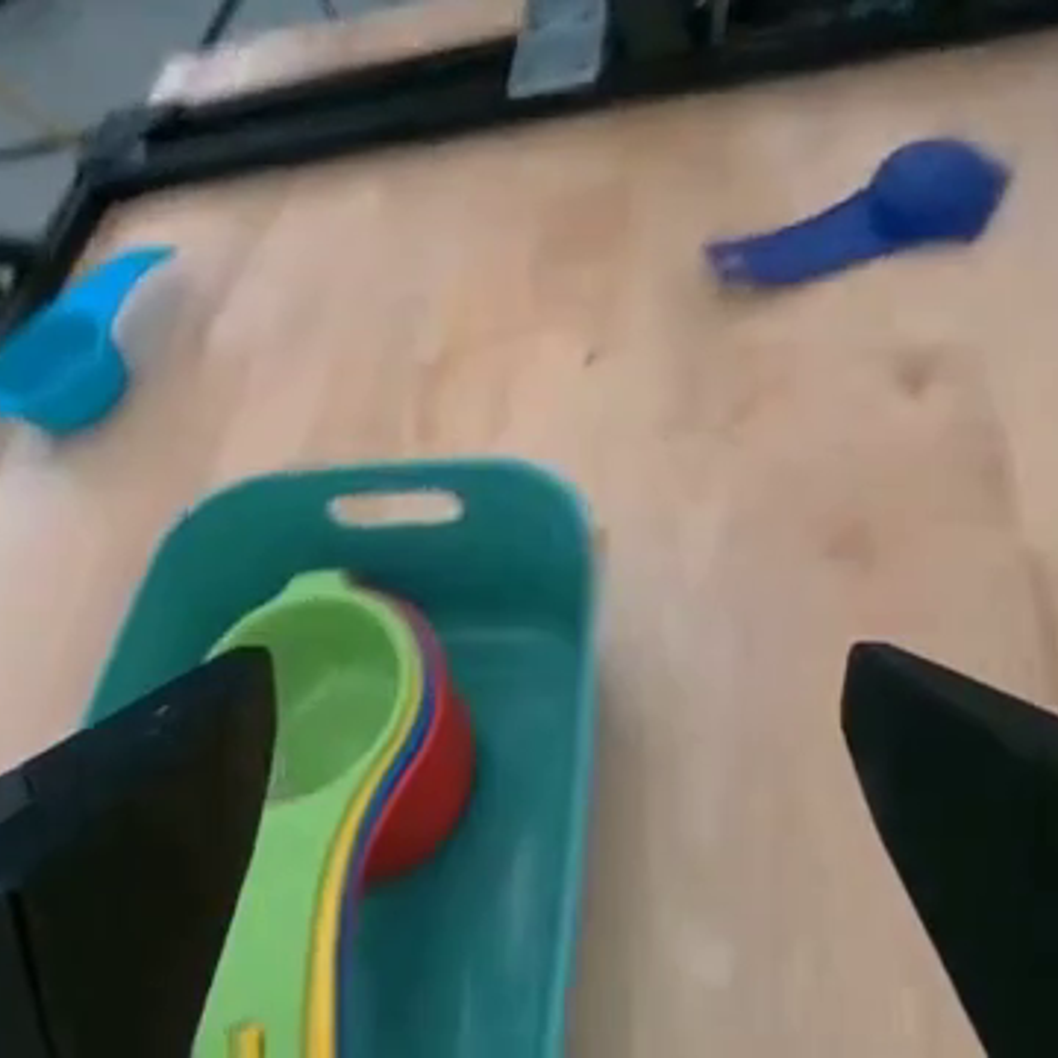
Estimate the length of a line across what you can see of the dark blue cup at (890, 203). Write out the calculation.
Actual size ≈ 12.6 cm
Endpoints: (708, 250), (1010, 174)
Size in pixels = sqrt((1010 - 708)^2 + (250 - 174)^2) = 311 px
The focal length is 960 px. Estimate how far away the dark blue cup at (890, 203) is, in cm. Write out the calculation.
Depth = focal length * actual size / size in pixels = 960 * 12.6 / 311 = 38.9 cm
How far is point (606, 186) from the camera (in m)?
0.480
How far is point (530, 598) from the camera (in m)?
0.329
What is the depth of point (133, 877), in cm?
7.3
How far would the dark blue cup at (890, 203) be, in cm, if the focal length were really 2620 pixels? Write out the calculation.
Depth = focal length * actual size / size in pixels = 2620 * 12.6 / 311 = 106.1 cm
